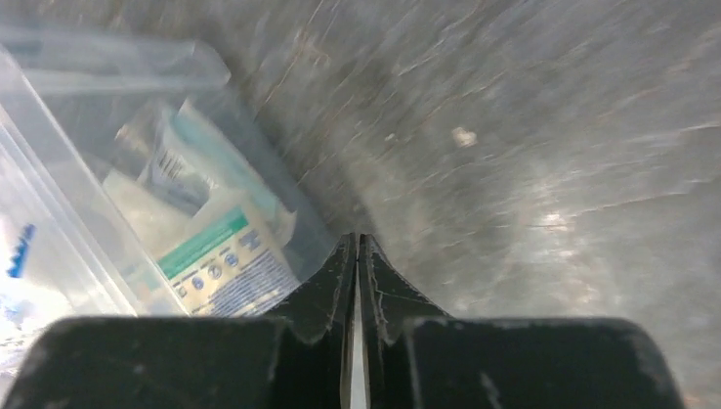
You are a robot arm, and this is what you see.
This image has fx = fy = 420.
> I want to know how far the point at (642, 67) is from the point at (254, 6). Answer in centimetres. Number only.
17.6
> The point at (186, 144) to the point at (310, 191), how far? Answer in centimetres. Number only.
7.4
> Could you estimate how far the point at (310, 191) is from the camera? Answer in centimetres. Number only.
22.6
